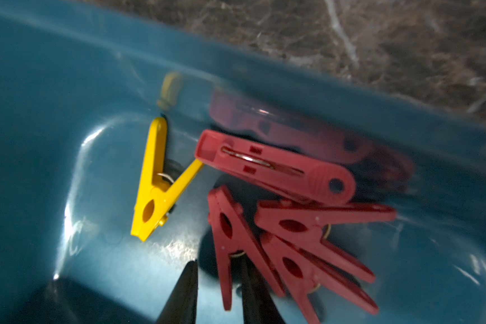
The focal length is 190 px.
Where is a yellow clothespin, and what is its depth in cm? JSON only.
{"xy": [159, 195], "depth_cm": 8.9}
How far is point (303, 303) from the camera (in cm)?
8.5
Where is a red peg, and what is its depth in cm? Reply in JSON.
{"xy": [304, 272], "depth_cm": 8.3}
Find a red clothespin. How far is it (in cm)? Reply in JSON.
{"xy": [306, 180], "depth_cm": 6.4}
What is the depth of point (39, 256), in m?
0.107
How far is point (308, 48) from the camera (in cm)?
8.7
